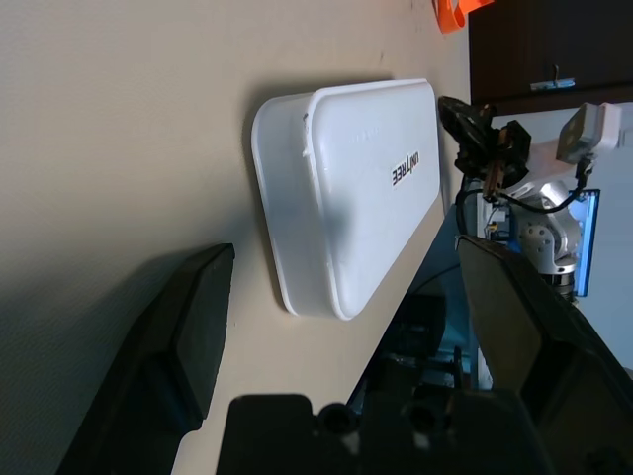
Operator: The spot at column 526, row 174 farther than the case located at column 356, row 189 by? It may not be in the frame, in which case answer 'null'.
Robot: Estimated 29.2 centimetres.
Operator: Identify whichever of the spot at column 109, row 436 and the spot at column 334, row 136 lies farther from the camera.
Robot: That's the spot at column 334, row 136.
